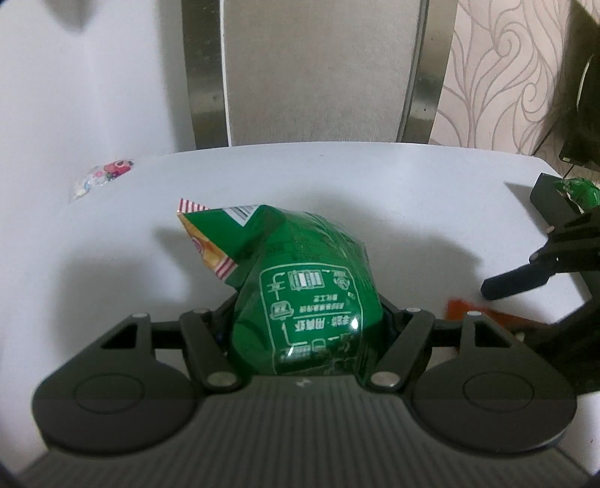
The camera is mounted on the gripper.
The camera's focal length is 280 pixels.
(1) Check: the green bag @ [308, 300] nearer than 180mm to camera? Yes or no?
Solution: yes
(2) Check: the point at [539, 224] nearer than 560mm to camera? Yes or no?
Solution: yes
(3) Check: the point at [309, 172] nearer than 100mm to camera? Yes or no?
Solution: no
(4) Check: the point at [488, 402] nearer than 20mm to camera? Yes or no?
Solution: no
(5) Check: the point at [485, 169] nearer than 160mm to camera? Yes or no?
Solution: no
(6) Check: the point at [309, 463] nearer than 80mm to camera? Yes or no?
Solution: yes
